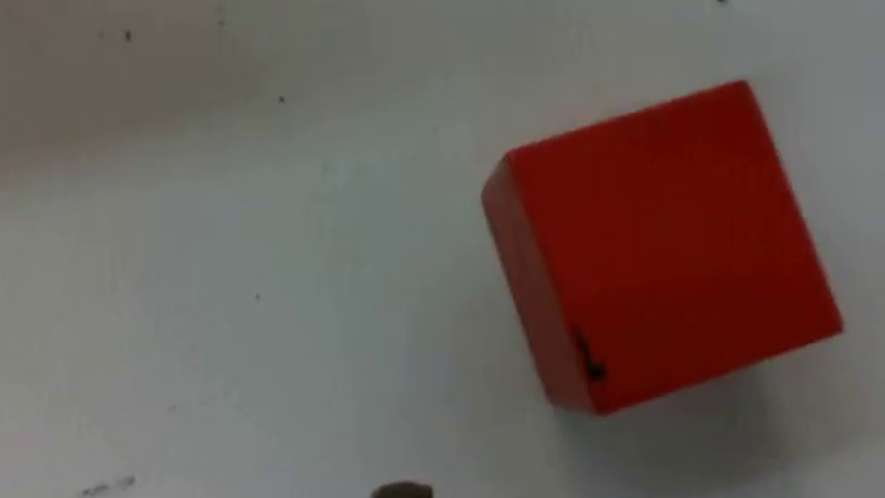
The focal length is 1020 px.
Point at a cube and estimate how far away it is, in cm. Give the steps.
Pixel: (663, 249)
Edge pixels: (612, 118), (702, 383)
Span in the image = sqrt((702 - 612)**2 + (383 - 118)**2) = 280 px
Real span ~ 5.0 cm
Depth = focal length * real span / span in the image = 1020 * 5.0 / 280 = 18.2 cm
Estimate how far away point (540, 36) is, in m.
0.240
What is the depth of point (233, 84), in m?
0.229
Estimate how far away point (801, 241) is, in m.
0.189
